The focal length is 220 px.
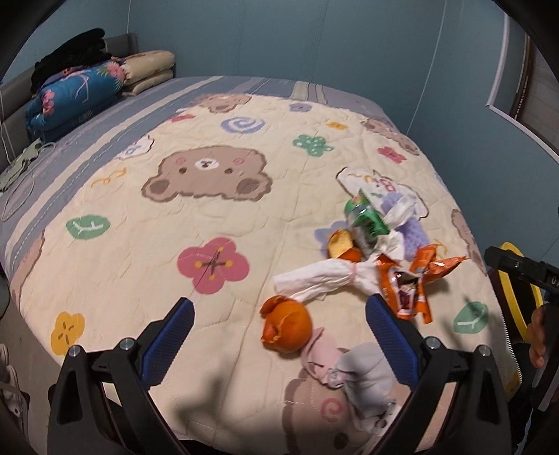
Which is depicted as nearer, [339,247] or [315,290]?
[315,290]

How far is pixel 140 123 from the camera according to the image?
60.3 cm

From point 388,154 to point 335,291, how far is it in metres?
0.439

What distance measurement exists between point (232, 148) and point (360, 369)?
44.2 centimetres

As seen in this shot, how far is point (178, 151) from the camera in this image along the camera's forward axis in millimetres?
403

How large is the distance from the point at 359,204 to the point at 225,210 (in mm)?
189

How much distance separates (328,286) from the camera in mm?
226

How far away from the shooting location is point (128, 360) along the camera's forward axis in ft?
0.173

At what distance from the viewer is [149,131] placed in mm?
466

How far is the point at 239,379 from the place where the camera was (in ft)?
0.520

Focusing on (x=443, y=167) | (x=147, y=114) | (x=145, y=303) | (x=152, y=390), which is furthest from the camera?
(x=443, y=167)

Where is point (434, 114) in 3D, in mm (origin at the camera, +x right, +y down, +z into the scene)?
(1064, -842, 997)

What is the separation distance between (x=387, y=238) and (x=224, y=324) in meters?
0.220

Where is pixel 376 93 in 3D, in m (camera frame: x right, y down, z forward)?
(0.755, -1.116, 1.268)

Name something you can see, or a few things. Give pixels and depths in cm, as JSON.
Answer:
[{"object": "green packet", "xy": [367, 218], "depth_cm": 25.2}, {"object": "orange peel", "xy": [287, 327], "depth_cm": 16.5}, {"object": "bear-print quilt", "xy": [217, 245], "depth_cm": 26.3}, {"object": "white tied wrapper", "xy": [320, 280], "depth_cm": 22.2}]

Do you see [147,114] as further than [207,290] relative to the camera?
Yes

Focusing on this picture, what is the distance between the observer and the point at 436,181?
0.452 metres

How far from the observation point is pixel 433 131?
103.4 centimetres
